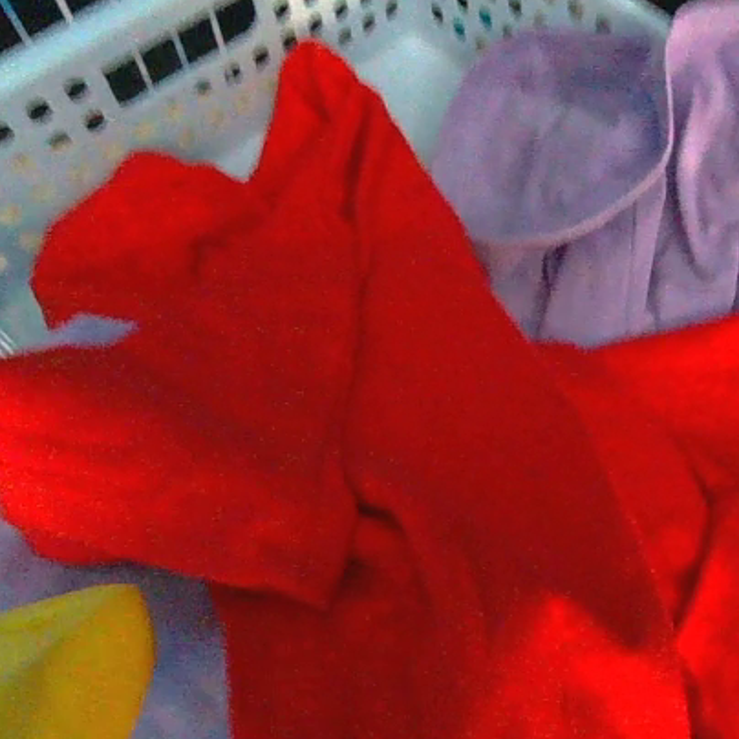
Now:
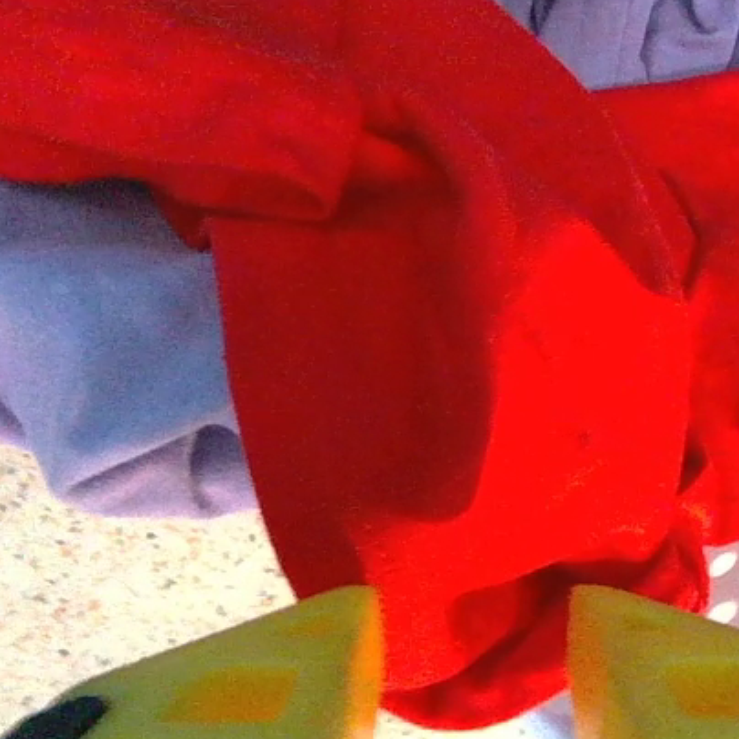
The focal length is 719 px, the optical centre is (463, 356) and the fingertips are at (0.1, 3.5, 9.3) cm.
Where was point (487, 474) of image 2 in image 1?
out of view
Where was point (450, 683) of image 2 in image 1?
out of view
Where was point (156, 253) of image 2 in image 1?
[188, 629]
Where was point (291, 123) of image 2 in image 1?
[281, 530]
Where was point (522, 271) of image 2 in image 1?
[494, 674]
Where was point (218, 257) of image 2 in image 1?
[232, 654]
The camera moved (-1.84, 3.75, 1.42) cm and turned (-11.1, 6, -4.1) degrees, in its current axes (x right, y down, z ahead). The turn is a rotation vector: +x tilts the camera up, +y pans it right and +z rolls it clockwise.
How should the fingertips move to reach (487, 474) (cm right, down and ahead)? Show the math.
In image 1: out of view, so can't triangulate
Depth by eye ≈ 9.8 cm
Right of the camera = (x - centre x) · depth / focal length = (487 - 463) · 9.8 / 719 = 0.3 cm
Down from the camera = (y - centre y) · depth / focal length = (474 - 356) · 9.8 / 719 = 1.6 cm
Offset = (right, down, depth) - fingertips = (0.3, 1.6, 9.8) - (0.1, 3.5, 9.3) = (0.2, -1.9, 0.5) cm
If I closed now, would that point be between the fingertips? maybe
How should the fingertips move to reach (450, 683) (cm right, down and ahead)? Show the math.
In image 1: out of view, so can't triangulate
Depth by eye ≈ 12.7 cm
Right of the camera = (x - centre x) · depth / focal length = (450 - 463) · 12.7 / 719 = -0.2 cm
Down from the camera = (y - centre y) · depth / focal length = (683 - 356) · 12.7 / 719 = 5.8 cm
Offset = (right, down, depth) - fingertips = (-0.2, 5.8, 12.7) - (0.1, 3.5, 9.3) = (-0.3, 2.3, 3.4) cm
If I closed now, would that point be between the fingertips? no
